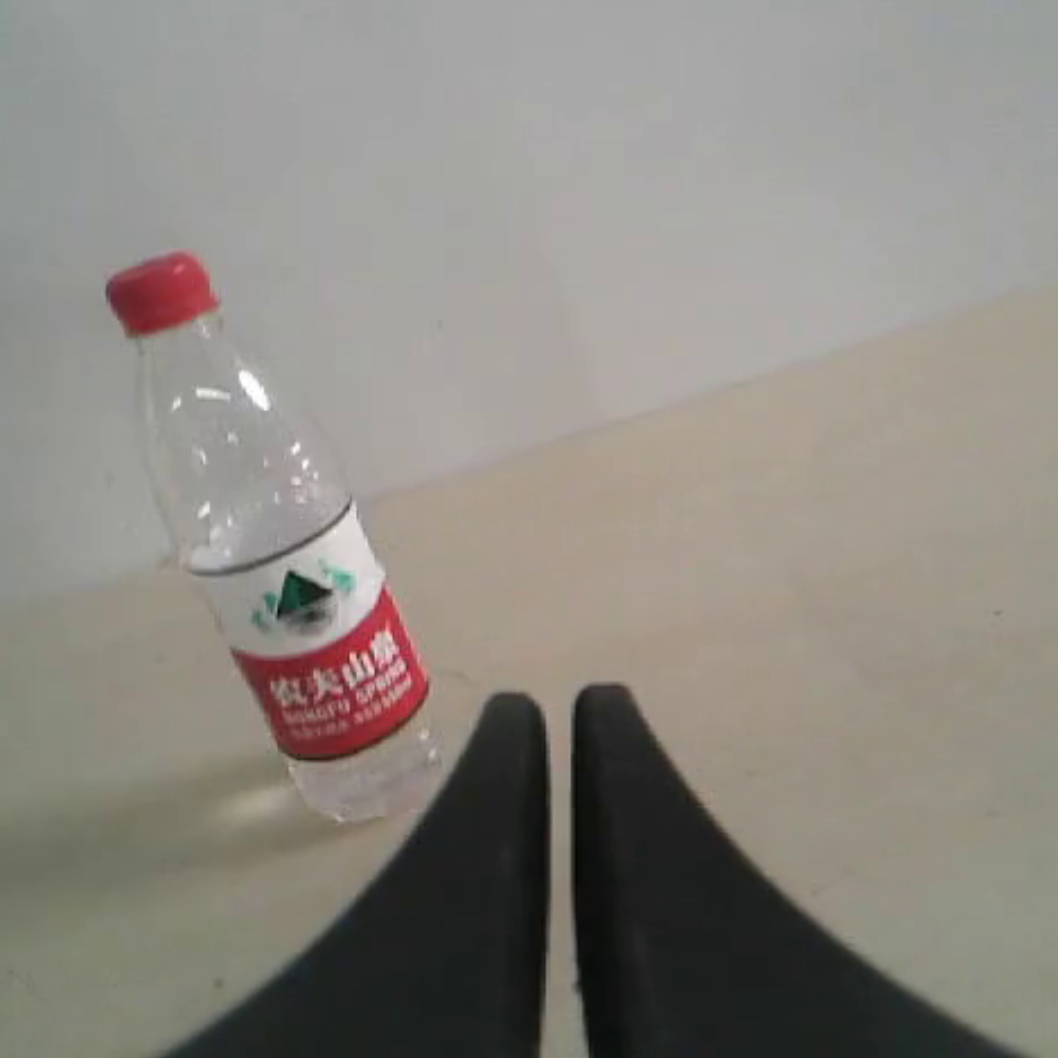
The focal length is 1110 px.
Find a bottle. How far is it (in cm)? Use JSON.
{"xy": [260, 508], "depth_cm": 38.8}
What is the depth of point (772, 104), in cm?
66.7
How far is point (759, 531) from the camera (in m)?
0.573
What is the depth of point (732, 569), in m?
0.547
